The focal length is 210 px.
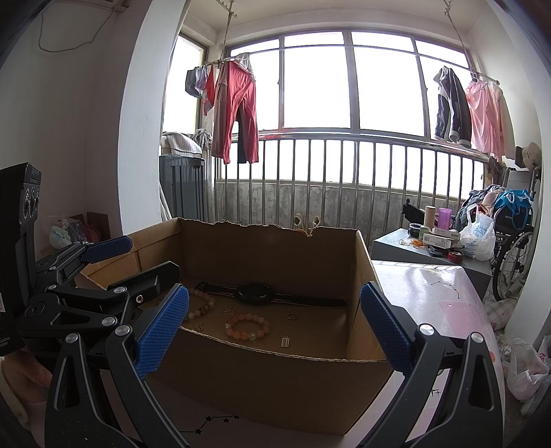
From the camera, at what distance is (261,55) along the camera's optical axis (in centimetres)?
187.4

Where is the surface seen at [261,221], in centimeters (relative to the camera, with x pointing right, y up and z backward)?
(-13.3, 8.0, -221.5)

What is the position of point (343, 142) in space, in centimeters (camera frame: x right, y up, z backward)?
(63.5, 79.4, -176.3)

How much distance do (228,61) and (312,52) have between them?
41.07 inches

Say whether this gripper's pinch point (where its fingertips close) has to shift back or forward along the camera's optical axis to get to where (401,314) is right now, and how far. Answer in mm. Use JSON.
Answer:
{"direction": "back", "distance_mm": 44}

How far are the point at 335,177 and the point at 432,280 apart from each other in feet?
5.196

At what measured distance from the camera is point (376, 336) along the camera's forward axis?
9.4 centimetres

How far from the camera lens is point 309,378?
104mm

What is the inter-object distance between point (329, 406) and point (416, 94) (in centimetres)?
242.3

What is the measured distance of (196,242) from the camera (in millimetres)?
377

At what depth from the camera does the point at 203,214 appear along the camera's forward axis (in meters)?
1.633

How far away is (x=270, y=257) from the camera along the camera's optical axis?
1.126 ft

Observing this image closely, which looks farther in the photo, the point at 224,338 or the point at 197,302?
the point at 197,302

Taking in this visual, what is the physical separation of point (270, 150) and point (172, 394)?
2081 mm

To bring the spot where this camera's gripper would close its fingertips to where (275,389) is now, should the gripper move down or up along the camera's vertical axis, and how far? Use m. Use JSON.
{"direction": "down", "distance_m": 0.073}

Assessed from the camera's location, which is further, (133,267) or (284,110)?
(284,110)

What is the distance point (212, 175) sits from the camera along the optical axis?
87.76 inches

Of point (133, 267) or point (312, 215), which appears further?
point (312, 215)

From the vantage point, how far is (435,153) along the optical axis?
1.401m

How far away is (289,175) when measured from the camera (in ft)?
6.596

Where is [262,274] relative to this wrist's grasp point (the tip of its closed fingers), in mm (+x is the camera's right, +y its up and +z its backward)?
(-20, -41, -224)

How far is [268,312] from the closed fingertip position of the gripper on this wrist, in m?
0.198

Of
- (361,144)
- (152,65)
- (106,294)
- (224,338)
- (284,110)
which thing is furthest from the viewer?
(284,110)

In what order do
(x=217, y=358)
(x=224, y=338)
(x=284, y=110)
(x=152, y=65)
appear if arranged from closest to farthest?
(x=217, y=358) < (x=224, y=338) < (x=152, y=65) < (x=284, y=110)

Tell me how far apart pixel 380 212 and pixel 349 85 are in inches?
51.30

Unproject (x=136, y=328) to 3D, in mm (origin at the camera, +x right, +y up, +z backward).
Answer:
(-62, -45, -73)

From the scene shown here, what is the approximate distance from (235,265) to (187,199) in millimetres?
1240
